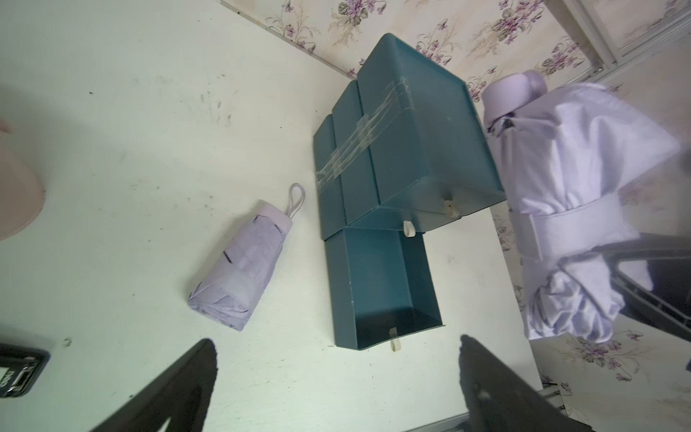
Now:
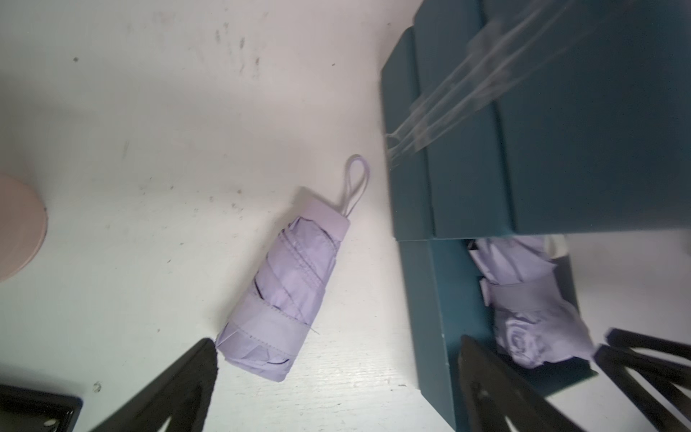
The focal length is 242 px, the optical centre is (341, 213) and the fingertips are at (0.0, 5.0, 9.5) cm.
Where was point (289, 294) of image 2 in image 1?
[251, 262]
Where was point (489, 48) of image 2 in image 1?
[364, 125]
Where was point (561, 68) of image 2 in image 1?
[388, 132]
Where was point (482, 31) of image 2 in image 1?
[362, 118]
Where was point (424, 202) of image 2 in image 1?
[340, 206]
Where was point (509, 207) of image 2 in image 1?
[377, 195]
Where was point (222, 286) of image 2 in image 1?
[192, 263]
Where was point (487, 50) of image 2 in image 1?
[364, 126]
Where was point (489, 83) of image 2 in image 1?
[365, 139]
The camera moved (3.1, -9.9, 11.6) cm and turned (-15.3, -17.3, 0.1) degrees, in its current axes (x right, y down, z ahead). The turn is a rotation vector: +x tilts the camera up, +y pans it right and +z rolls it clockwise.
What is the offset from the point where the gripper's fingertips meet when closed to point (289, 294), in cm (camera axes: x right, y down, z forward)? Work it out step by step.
In image 1: (251, 262)
Lens distortion: small
Without the rotation = (251, 262) rotated by (15.3, 17.3, -0.1) degrees = (329, 195)
Shift in y = 195 - 294 = -99 px
Pixels from centre = 195 - 213 = -18 px
Depth = (focal length · move down - pixels from centre · move ahead) / shift = (242 · (-9.9) - (-18) · 11.6) / (-99) = (-2395.8 - (-208.8)) / (-99) = -2187 / (-99) = 22.1 cm
Right of the camera ≈ -4.7 cm
Down from the camera ≈ 7.0 cm
From the fingertips = (right, down, depth) - fingertips = (-4.7, 7.0, 22.1) - (0.0, 5.0, 9.5) = (-4.7, 2.0, 12.6) cm
Between the fingers? no
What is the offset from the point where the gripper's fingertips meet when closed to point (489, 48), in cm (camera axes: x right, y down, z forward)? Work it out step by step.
In image 1: (364, 125)
Lens distortion: small
Without the rotation = (364, 125) rotated by (15.3, 17.3, -0.1) degrees = (453, 29)
Shift in x = 453 - 489 = -36 px
Pixels from centre = 453 - 341 = 112 px
Depth = (focal length · move right - pixels from centre · move ahead) / shift = (242 · 3.1 - 112 · 11.6) / (-36) = (750.2 - 1299.2) / (-36) = -549 / (-36) = 15.2 cm
Right of the camera ≈ 9.3 cm
Down from the camera ≈ -9.7 cm
From the fingertips = (right, down, depth) - fingertips = (9.3, -9.7, 15.2) - (0.0, 5.0, 9.5) = (9.3, -14.7, 5.7) cm
Between the fingers? no
